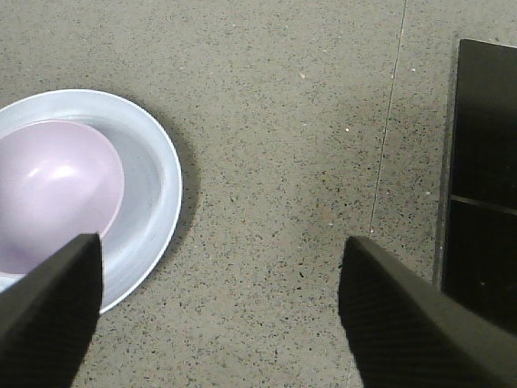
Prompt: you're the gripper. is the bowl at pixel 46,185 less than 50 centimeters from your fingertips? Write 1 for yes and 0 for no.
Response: 1

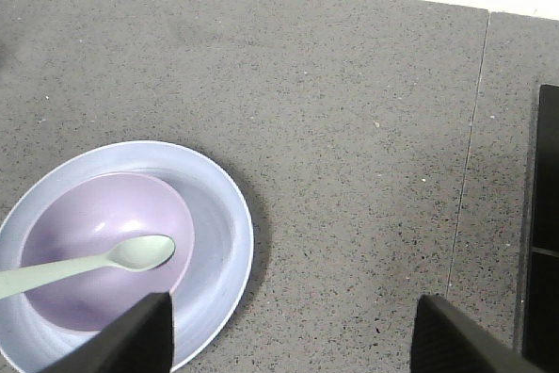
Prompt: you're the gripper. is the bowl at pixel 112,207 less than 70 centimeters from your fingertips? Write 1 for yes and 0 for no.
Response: 1

